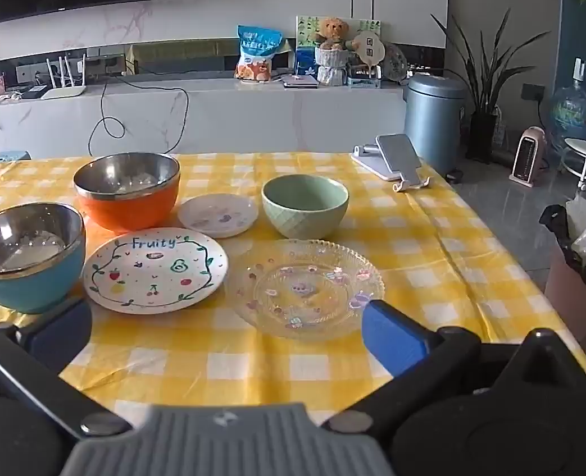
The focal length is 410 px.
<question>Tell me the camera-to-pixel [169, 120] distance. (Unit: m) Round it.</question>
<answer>1.6</answer>
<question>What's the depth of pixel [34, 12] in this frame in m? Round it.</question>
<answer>1.4</answer>
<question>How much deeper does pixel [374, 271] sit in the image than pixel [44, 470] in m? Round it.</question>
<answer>0.4</answer>
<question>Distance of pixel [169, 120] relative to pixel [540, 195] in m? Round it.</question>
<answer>1.6</answer>
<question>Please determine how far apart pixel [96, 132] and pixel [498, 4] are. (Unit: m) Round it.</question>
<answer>2.1</answer>
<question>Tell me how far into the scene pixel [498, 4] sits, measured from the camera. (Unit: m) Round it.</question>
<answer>1.7</answer>
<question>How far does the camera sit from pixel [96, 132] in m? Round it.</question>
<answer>1.6</answer>
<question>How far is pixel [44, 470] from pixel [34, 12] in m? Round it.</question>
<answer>2.1</answer>
